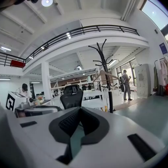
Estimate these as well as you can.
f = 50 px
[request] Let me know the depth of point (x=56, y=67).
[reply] approximately 3.14 metres
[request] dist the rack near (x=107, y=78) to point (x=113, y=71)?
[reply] approximately 5.42 metres
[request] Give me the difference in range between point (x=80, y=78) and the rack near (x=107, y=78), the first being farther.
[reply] approximately 4.64 metres
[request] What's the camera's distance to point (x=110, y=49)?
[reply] approximately 2.21 metres
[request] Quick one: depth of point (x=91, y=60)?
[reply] approximately 3.32 metres
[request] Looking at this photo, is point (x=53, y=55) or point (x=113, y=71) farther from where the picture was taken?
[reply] point (x=113, y=71)
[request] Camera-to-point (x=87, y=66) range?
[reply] approximately 3.69 metres
